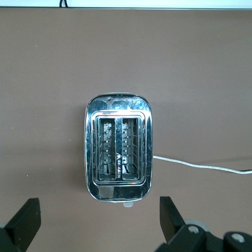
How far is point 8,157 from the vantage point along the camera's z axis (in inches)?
23.81

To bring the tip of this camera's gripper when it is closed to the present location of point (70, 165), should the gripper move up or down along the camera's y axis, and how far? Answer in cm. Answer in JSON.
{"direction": "down", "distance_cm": 6.4}

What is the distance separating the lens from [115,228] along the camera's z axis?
64.5 cm

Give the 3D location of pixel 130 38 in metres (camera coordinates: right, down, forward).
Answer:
(0.013, -0.271, 0.634)

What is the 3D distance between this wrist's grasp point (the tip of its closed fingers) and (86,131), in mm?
298

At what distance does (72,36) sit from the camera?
617 mm

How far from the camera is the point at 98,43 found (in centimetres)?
62.5

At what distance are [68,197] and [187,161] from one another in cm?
39.5

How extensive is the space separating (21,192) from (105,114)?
15.78 inches

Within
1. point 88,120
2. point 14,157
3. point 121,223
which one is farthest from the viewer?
point 121,223

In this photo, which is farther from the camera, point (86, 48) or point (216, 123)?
point (216, 123)

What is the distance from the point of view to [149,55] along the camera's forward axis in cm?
64.1

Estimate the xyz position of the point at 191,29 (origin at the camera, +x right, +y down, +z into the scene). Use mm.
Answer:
(206, -304, 652)

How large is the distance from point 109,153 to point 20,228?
0.393m

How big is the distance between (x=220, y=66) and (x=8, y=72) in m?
0.667

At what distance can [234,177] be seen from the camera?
677 mm

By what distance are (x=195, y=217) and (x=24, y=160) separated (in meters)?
0.575

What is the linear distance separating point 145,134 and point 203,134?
286mm

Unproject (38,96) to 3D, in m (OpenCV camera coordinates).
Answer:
(-0.268, -0.092, 0.611)

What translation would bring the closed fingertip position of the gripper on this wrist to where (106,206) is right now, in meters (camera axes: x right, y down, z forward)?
(-0.041, 0.196, 0.478)

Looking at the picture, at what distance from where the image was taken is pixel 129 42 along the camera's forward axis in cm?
63.4

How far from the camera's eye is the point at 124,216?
0.647 metres

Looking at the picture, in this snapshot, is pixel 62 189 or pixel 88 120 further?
pixel 62 189

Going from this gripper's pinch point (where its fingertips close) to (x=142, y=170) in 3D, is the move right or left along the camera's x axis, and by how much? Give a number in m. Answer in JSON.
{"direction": "right", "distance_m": 0.058}

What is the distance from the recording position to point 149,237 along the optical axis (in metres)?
0.656

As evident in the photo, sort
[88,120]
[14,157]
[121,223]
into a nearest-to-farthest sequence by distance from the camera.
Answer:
[88,120], [14,157], [121,223]

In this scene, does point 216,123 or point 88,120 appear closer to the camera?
point 88,120
